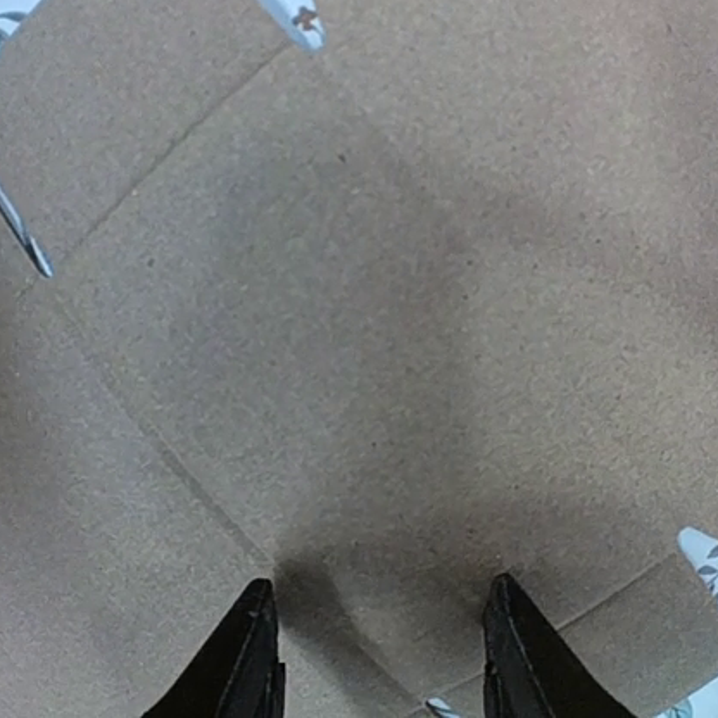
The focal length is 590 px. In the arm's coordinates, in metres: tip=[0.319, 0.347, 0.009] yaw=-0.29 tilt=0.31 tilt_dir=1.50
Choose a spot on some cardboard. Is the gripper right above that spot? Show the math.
Cardboard: at (530, 282)
Going straight down, the gripper lands at: (382, 595)
Gap right in the image ≈ 0.023 m
Gap up in the image ≈ 0.055 m
Image right, in the arm's axes = (cos(yaw), sin(yaw)) = (cos(-0.29), sin(-0.29)) = (0.958, -0.286)
Image up, in the arm's axes = (-sin(yaw), cos(yaw)) = (0.286, 0.958)
Move = gap right × image right + gap up × image up = 0.023 × (0.958, -0.286) + 0.055 × (0.286, 0.958) = (0.038, 0.046) m
Target = tip + move = (0.319, 0.347) + (0.038, 0.046) = (0.357, 0.393) m
Length of the move = √(0.038² + 0.046²) = 0.060 m
Lined up (within 0.02 m)? 0.060 ≥ 0.02, so no
